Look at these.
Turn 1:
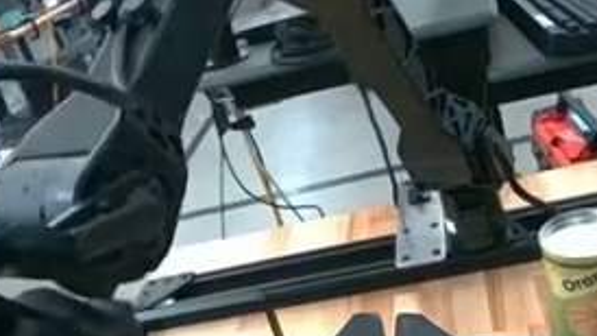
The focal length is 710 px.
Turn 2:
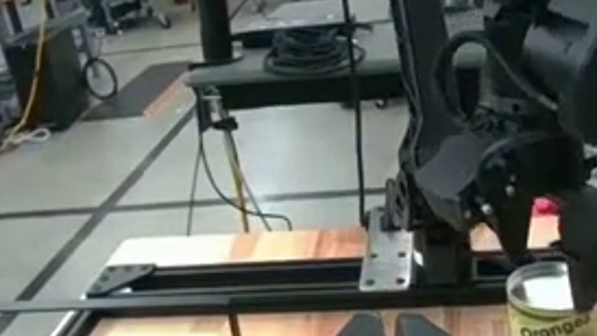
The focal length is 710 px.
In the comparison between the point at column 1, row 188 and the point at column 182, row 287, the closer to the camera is the point at column 182, row 287.
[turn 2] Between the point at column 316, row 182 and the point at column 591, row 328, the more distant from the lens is the point at column 316, row 182.
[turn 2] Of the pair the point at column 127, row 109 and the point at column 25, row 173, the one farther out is the point at column 127, row 109.
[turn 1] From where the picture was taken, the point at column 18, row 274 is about 0.262 m away.
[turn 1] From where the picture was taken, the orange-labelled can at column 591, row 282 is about 0.487 m away.
